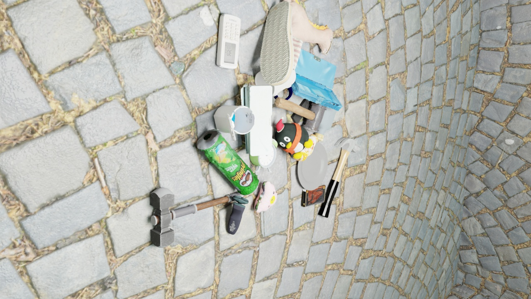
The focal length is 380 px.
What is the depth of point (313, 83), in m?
1.22
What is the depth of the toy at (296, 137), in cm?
120.8
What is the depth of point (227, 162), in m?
1.02
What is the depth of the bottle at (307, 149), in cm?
129.7
